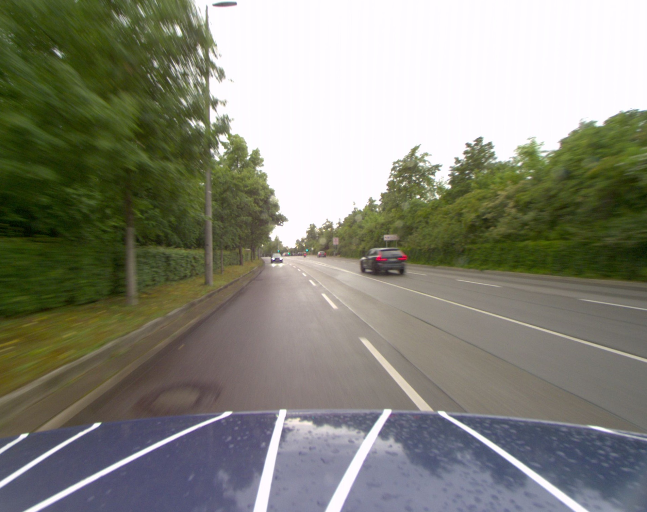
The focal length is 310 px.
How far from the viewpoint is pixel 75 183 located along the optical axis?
5633 mm

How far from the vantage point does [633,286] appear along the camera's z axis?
1136 cm

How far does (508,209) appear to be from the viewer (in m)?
18.8

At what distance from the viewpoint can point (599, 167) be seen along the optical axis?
43.3 feet

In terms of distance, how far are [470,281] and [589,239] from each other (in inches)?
172

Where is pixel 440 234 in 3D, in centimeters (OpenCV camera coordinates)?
(913, -175, 2660)

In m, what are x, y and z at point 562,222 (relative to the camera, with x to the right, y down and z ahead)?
(10.58, -1.50, 15.60)

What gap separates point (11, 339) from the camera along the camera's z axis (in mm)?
3826

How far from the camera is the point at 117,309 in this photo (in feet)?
21.4

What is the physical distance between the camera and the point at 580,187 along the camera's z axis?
15.9 metres

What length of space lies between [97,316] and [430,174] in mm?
39506

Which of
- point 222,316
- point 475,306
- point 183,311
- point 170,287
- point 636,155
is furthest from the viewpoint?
point 636,155

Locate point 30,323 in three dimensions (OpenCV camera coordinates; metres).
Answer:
(-4.92, 1.13, 4.56)

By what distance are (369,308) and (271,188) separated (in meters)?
19.5

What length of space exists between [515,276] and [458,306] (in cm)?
909

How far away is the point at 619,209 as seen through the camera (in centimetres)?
1386

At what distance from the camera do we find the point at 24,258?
4261mm

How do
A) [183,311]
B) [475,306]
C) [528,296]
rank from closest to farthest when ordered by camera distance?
1. [183,311]
2. [475,306]
3. [528,296]

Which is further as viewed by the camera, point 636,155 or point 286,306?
point 636,155

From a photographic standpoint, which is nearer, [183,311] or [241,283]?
[183,311]

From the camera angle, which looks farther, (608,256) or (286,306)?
(608,256)

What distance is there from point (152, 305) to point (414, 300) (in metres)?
7.73

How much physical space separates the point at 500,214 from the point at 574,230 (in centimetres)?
588
